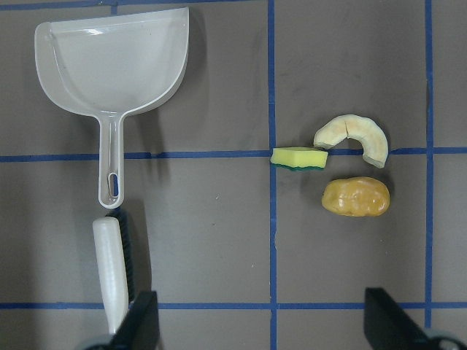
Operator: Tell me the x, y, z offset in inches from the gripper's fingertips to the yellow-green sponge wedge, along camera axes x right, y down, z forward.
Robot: (2.8, -3.2, 12.3)
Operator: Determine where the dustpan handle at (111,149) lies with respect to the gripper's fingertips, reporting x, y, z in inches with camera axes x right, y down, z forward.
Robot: (-7.0, -3.7, 11.7)
